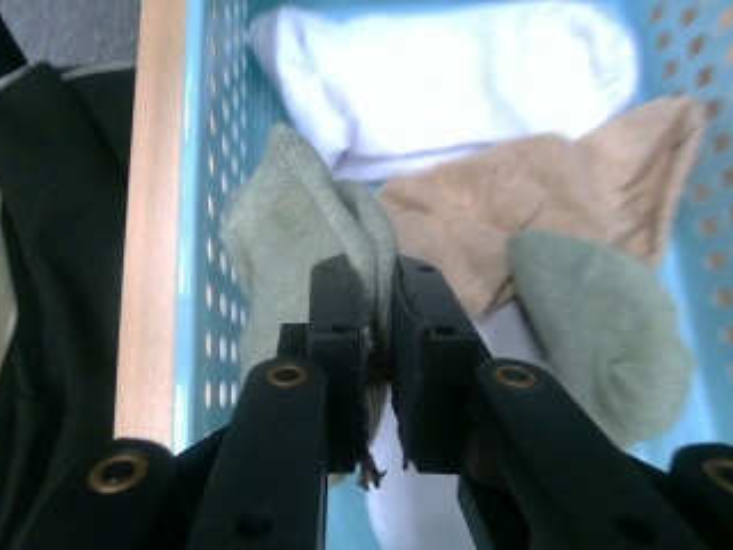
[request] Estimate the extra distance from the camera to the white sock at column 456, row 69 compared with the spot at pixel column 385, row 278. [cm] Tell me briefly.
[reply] Roughly 13.8 centimeters.
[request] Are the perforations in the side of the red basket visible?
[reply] Perforations are visible, but the basket is light blue rather than red.
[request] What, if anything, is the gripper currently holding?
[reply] A pale green sock
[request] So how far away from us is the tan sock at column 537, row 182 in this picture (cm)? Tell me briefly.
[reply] Somewhere near 22.4 centimeters.
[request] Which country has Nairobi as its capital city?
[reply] Kenya
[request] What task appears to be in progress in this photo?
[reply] The gripper appears to be picking up or placing laundry in a basket.
